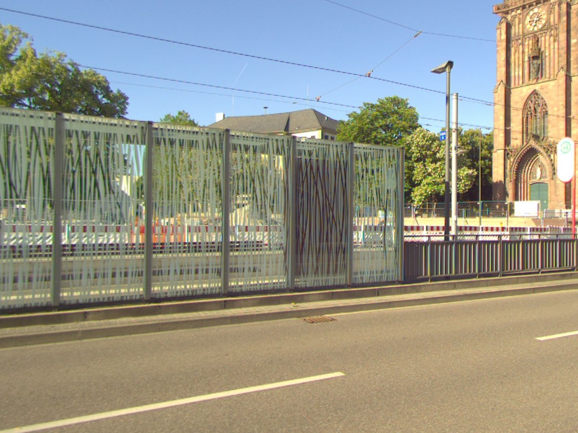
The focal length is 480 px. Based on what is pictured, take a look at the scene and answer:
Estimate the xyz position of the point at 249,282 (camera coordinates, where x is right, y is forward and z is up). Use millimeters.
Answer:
(-650, 8265, -1079)

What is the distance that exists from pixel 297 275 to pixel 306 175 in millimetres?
1789

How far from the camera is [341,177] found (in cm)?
902

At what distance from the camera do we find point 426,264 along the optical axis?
9.89 metres

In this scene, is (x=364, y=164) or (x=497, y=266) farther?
(x=497, y=266)

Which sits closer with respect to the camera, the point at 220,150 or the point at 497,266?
the point at 220,150

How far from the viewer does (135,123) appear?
746cm

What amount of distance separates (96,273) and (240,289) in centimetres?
220

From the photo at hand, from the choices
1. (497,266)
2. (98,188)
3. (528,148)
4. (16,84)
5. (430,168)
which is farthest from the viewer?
(528,148)

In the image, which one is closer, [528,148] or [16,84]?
[16,84]

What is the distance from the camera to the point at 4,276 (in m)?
6.92

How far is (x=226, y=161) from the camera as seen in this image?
7990mm

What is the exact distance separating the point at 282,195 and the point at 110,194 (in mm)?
2764

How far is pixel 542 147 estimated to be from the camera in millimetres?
64334

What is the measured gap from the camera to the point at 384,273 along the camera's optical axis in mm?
9797

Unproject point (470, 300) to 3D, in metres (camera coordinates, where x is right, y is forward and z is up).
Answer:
(3.41, 8.75, -1.53)

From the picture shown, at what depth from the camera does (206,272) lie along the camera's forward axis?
798 centimetres

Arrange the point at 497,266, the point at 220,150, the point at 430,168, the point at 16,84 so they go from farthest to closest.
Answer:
the point at 430,168
the point at 16,84
the point at 497,266
the point at 220,150

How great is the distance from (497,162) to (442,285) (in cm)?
6616

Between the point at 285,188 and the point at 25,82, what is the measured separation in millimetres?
51985

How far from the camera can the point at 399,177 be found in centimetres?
949

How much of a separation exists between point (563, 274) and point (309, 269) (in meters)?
7.08

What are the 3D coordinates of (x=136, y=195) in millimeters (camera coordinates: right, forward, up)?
(-2262, 7498, 307)
